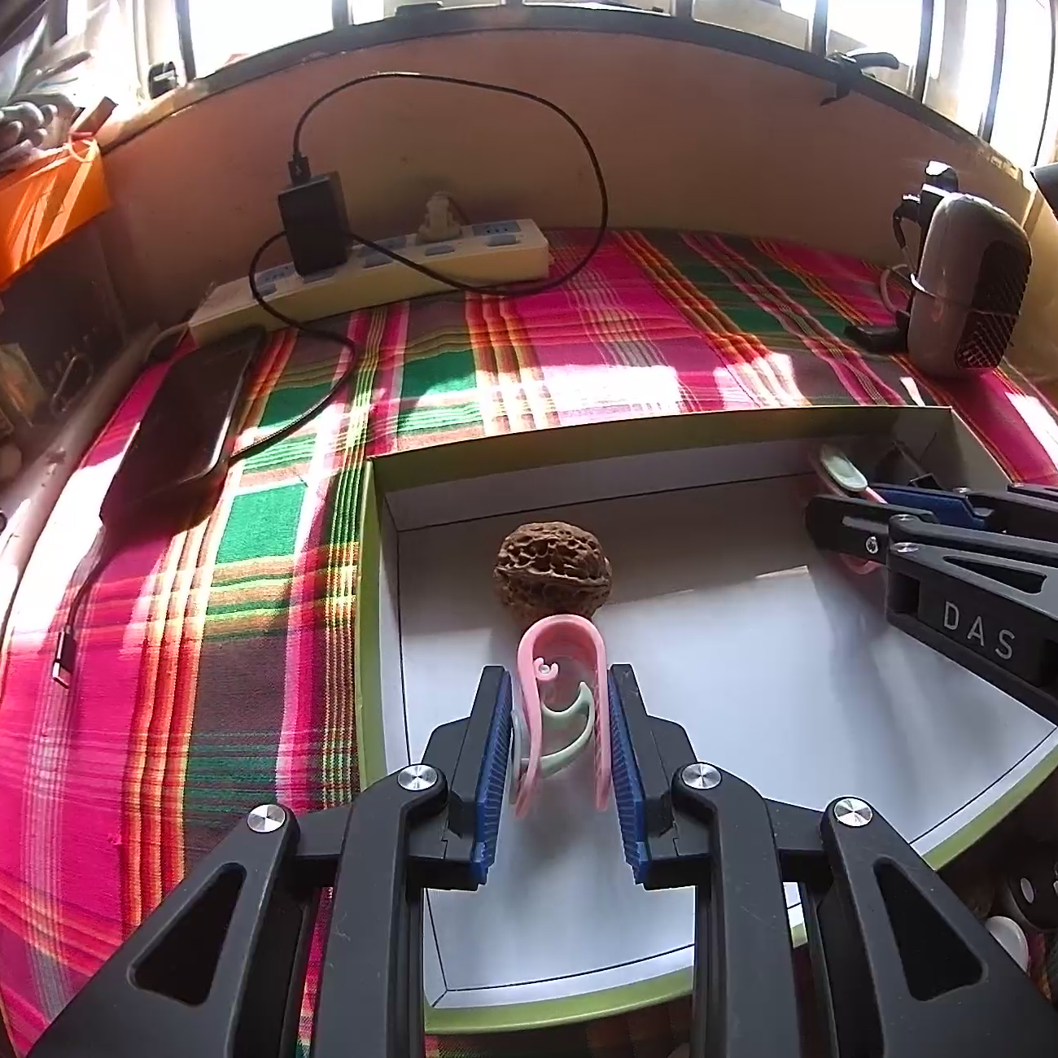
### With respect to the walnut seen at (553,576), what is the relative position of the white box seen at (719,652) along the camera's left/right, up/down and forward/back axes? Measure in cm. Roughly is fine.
5 cm to the right, 2 cm down and 1 cm forward.

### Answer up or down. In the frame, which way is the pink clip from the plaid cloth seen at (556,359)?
Down.

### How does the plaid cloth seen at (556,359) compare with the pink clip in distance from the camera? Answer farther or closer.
Farther.

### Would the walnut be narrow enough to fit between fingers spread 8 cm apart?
Yep.

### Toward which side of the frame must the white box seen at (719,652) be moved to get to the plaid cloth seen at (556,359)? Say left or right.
Left.

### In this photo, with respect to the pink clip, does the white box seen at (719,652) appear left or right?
Right.

